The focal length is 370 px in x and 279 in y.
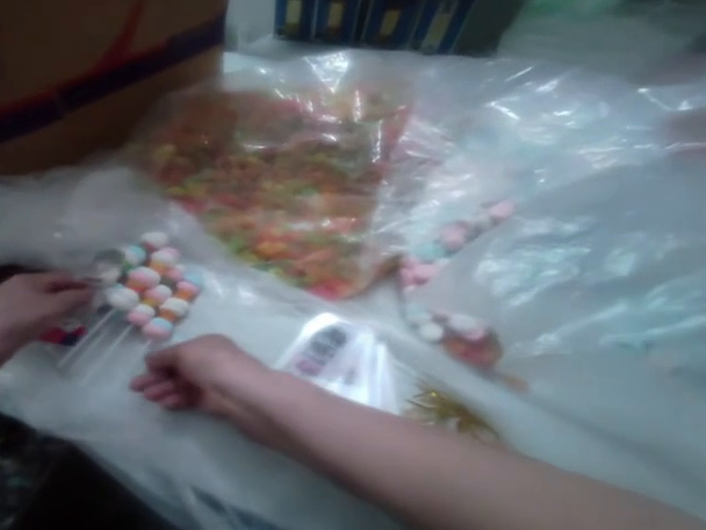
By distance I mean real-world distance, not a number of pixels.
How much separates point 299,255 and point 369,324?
0.128 metres

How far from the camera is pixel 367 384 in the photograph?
0.372 meters

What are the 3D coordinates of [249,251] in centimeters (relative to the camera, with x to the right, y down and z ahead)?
(-12.5, -2.2, 43.3)

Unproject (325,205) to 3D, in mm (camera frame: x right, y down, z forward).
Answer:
(-43, -116, 543)

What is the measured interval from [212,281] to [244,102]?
37.2 cm

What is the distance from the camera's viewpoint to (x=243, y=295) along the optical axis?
1.331 feet

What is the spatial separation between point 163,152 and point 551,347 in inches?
21.53

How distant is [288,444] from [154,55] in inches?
26.11

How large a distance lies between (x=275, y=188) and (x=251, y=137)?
0.370ft

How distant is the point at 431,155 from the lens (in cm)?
53.1

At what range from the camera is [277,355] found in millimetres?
365

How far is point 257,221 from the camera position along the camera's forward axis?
0.481m

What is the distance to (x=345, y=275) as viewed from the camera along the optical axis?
443mm

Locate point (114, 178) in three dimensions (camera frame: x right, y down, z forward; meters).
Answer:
(-0.322, -0.157, 0.435)

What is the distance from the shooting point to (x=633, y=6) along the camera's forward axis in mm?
875

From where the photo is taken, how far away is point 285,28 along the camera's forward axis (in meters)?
1.078

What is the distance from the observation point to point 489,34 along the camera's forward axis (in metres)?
1.056
